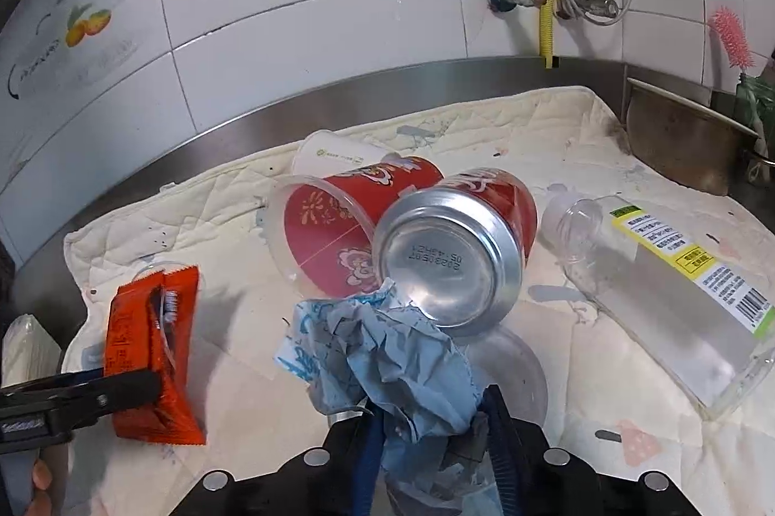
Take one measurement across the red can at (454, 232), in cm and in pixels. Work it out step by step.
Physical size: about 5.6 cm
Edges: (408, 194), (520, 287)
Apparent size = sqrt((520 - 408)^2 + (287 - 194)^2) = 146 px
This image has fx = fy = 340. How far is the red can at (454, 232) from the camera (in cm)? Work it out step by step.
Depth = focal length * physical size / apparent size = 340 * 5.6 / 146 = 13.0 cm
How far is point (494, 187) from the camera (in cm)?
15.2
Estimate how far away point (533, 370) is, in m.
0.165
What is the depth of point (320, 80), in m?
0.295
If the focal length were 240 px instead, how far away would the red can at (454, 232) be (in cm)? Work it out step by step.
Depth = focal length * physical size / apparent size = 240 * 5.6 / 146 = 9.2 cm
